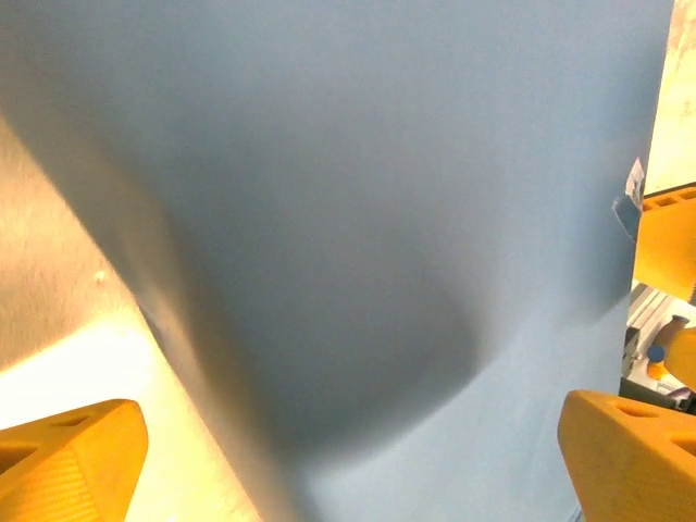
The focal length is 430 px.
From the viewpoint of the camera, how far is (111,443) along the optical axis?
0.083 metres

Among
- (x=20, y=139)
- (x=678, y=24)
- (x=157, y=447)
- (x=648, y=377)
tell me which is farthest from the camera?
(x=648, y=377)

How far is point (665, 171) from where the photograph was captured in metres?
0.398

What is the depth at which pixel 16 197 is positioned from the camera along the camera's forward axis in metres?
0.093

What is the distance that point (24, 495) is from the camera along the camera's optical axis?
62mm

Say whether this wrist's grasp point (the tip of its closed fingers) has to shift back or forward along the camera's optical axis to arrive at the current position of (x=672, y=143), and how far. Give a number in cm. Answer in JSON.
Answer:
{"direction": "forward", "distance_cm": 29.5}

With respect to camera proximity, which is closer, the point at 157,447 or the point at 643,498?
the point at 643,498

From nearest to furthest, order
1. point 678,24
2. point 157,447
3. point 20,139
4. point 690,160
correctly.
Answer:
1. point 20,139
2. point 157,447
3. point 678,24
4. point 690,160

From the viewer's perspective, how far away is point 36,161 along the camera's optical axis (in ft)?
0.305

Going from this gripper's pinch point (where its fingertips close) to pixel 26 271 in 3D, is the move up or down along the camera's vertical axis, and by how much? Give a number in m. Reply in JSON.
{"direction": "up", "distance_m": 0.031}

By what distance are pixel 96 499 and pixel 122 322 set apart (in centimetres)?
4.8

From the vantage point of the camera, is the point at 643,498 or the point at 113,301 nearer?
the point at 643,498

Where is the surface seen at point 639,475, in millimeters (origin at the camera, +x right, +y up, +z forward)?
(49, -36, 69)

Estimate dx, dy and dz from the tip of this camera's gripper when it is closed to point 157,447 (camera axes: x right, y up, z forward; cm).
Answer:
(-6.0, -2.5, 3.9)

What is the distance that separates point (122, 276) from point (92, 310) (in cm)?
1.2

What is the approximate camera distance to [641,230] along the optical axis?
0.205 m

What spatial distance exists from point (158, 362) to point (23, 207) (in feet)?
0.181

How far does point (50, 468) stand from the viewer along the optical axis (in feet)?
0.220

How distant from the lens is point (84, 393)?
11.4cm

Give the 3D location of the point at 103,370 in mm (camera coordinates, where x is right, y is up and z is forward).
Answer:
(-66, -31, 115)

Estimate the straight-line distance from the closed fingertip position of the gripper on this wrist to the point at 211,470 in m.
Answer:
0.084

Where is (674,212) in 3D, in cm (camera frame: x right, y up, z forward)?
(15.7, 2.2, 19.9)

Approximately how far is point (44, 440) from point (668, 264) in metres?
0.256

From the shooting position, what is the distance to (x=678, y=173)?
43.1 centimetres

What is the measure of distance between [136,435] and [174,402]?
42 mm

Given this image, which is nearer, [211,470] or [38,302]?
[38,302]

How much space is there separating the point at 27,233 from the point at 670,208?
250mm
